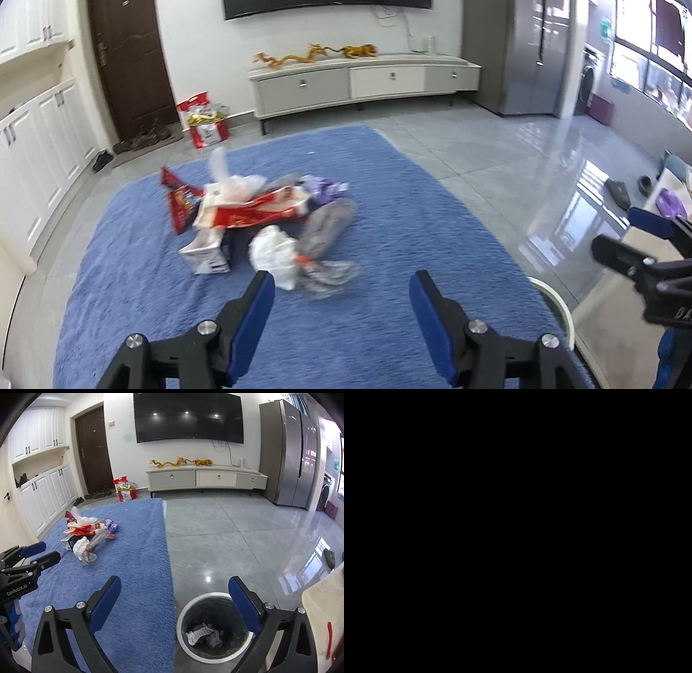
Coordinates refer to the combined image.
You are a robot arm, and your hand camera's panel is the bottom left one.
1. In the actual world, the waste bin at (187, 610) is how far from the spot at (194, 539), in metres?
About 0.708 metres.
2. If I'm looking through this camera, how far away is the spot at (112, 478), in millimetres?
Looks like 2275 millimetres.
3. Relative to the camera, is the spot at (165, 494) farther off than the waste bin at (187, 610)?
yes
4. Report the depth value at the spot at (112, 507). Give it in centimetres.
The depth is 51.6 centimetres.
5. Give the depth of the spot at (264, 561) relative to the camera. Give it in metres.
Its depth is about 0.808 metres.
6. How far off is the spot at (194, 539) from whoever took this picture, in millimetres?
I'd estimate 1042 millimetres.
